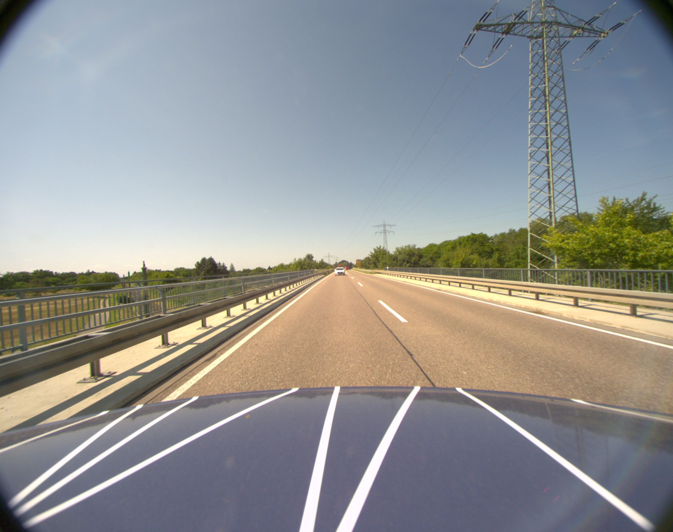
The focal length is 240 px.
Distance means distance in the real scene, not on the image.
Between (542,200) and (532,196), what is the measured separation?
4.44 feet

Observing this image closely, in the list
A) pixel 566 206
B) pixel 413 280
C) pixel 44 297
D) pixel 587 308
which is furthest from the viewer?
pixel 566 206

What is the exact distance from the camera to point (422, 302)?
981 centimetres

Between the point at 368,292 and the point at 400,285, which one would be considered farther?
the point at 400,285

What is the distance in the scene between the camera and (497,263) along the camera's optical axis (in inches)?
1595

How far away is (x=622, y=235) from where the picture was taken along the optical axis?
9.42 meters

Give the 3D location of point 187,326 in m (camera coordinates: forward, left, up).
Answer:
(4.86, 3.08, -1.19)

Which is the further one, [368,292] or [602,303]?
[368,292]

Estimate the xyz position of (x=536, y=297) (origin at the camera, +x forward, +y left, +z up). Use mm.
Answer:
(8255, -6920, -1006)

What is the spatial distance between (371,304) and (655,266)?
1029cm

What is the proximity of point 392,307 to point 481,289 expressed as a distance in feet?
20.8

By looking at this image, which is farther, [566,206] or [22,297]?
[566,206]

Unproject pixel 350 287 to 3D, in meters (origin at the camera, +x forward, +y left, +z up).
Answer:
(16.97, -0.87, -1.38)

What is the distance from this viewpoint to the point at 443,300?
1008cm

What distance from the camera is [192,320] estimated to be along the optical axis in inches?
196

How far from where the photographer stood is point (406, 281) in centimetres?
2099

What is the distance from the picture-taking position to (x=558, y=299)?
8.47 metres

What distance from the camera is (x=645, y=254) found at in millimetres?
9005

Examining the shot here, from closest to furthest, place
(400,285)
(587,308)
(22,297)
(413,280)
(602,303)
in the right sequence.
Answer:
(22,297)
(602,303)
(587,308)
(400,285)
(413,280)

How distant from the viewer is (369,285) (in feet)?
60.9

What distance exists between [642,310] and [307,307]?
29.9 ft

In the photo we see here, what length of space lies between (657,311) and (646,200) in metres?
40.3

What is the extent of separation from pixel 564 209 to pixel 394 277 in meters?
18.0
